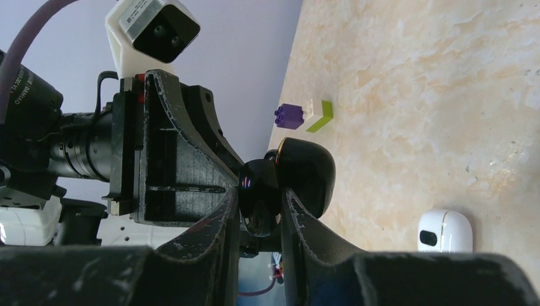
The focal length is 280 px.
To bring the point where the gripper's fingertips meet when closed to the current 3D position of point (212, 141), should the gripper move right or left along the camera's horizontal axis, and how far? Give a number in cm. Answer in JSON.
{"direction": "left", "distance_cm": 3.9}

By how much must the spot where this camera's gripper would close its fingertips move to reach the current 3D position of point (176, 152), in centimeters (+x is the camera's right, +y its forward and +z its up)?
(-5.7, 3.1, 2.2)

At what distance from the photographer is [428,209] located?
0.911 ft

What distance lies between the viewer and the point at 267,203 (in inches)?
5.17

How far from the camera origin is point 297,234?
0.085 metres

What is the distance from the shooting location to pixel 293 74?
0.648 m

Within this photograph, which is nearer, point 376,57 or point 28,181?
point 28,181

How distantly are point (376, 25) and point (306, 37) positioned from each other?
0.241 m

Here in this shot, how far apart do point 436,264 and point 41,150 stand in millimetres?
270

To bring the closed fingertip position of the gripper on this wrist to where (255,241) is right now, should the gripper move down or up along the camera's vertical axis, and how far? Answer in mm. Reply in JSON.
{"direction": "down", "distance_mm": 139}

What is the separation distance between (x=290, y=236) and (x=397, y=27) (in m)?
0.353

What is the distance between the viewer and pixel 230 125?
76.5cm

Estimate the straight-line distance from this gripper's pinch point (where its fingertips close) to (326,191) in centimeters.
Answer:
3.5

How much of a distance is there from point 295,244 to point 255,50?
0.702 meters

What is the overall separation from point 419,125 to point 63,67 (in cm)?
72.1

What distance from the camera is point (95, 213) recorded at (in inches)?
17.72

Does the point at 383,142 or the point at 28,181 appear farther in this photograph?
the point at 383,142

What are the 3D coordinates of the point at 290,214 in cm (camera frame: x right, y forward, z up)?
(0.8, 10.5, -2.3)

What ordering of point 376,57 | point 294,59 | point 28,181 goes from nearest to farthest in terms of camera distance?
point 28,181 < point 376,57 < point 294,59

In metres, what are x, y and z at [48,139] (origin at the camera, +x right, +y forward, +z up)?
(-0.173, 0.213, 0.012)

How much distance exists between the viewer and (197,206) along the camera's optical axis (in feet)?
0.579

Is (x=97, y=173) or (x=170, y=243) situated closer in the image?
(x=170, y=243)

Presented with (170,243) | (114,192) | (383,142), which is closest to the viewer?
(170,243)

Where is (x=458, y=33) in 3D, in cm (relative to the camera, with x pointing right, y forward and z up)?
(18.7, 27.0, 12.0)

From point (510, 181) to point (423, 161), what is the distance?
83 mm

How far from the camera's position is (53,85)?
61.8 cm

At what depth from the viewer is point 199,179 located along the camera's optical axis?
0.177 m
